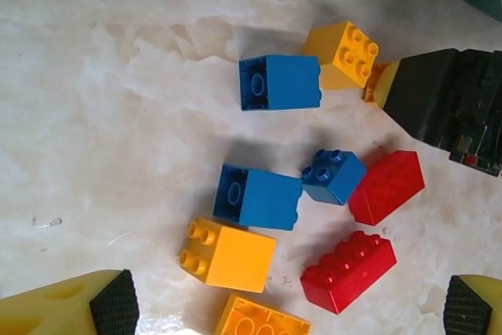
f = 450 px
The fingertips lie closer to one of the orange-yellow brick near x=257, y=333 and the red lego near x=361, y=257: the orange-yellow brick.
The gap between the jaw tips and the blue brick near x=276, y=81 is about 177 millimetres.
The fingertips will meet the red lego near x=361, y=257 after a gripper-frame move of 49 millimetres to the right, 143 millimetres down and 171 millimetres forward.
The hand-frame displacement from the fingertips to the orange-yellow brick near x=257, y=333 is 19 millimetres to the left, 154 millimetres down and 118 millimetres forward.
